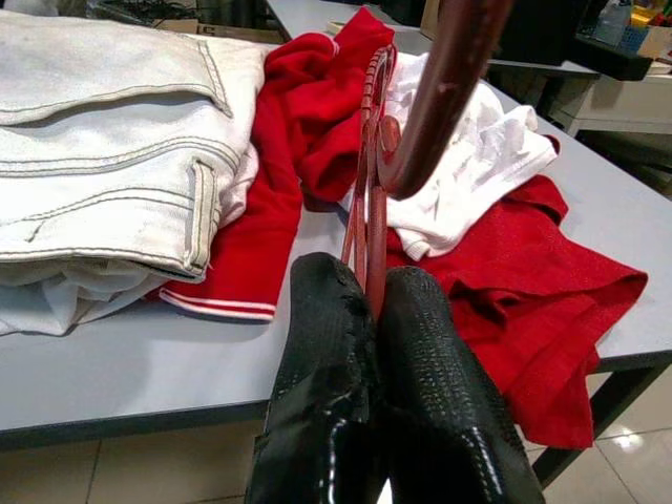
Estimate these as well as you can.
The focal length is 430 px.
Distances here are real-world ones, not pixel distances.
Query: How much is the distance from pixel (102,26) to pixel (78,54)? Round it. Don't use digits.
Result: Five centimetres.
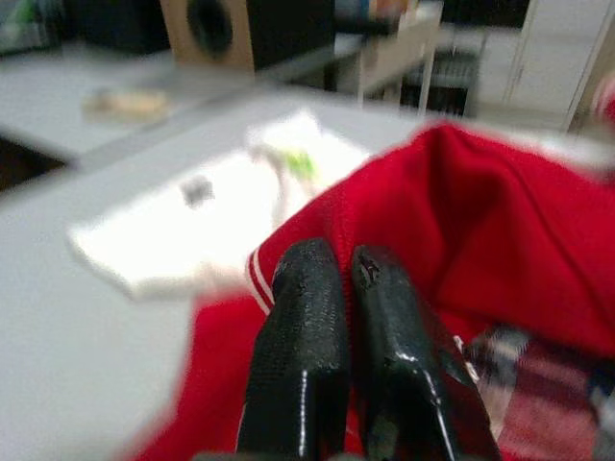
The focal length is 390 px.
Query: How much is the distance from pixel (134,405) to pixel (252,224)? Round it. Don't use digits.
Result: Seventeen centimetres.
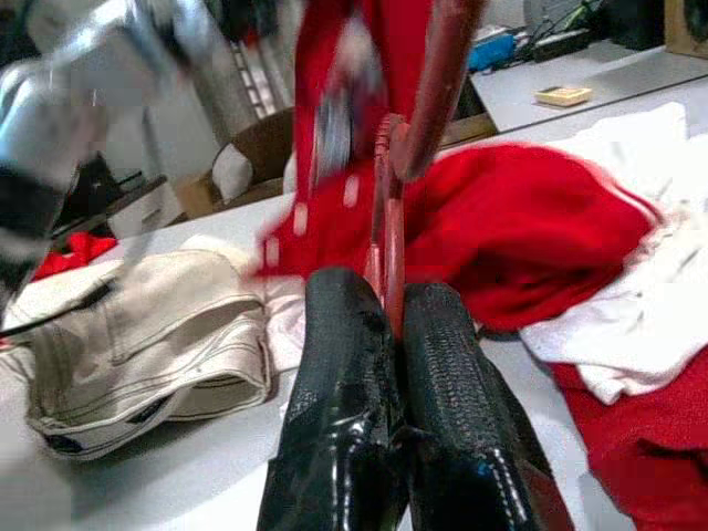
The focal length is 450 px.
Query: How much is the distance from pixel (437,341) to pixel (657,289)? Round it. Don't use digits.
Result: Twenty-six centimetres.
